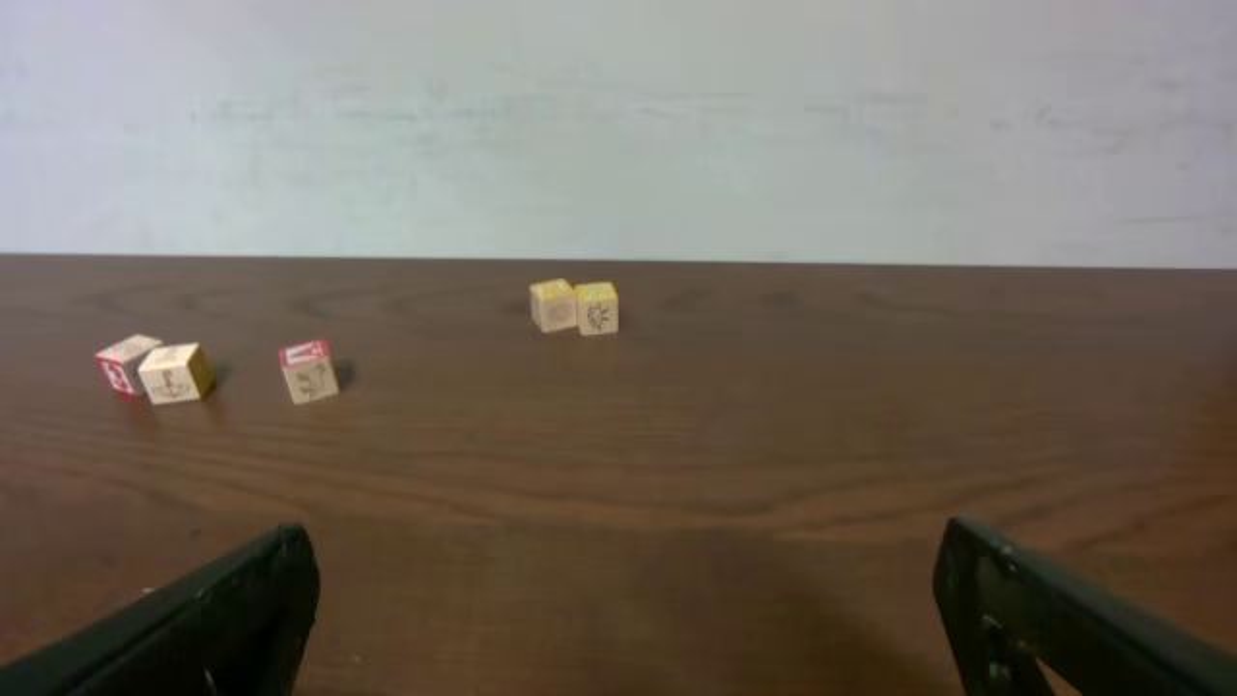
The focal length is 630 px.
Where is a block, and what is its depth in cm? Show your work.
Pixel: (302, 358)
Endpoints: (302, 345), (315, 400)
Span in the image = √((315 − 302)² + (400 − 345)²) = 57 px
True span ≈ 3.8 cm
Distance = focal length × true span ÷ span in the image = 630 × 3.8 ÷ 57 = 42.0 cm
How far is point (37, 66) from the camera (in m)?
0.566
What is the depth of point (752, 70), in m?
0.505
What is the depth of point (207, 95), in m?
0.562
